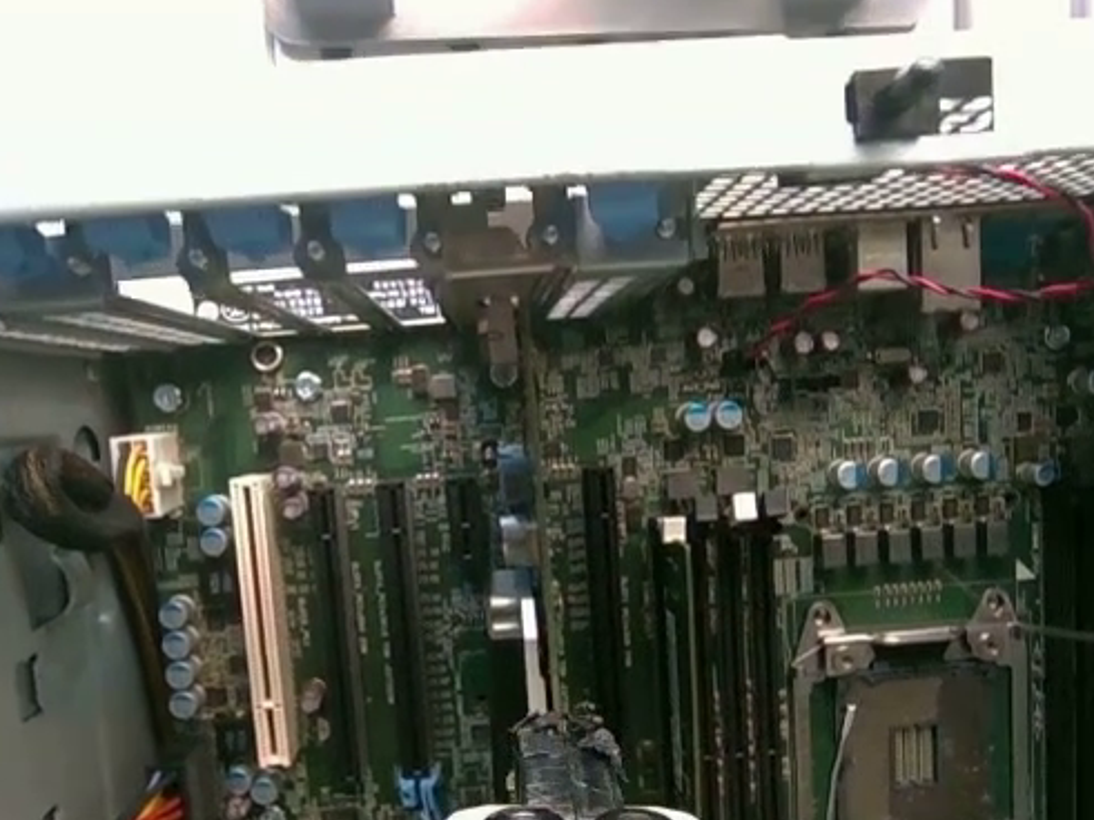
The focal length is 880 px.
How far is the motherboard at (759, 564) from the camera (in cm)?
27.3
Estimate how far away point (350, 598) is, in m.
0.264
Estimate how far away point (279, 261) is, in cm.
15.2
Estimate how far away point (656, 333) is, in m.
0.264
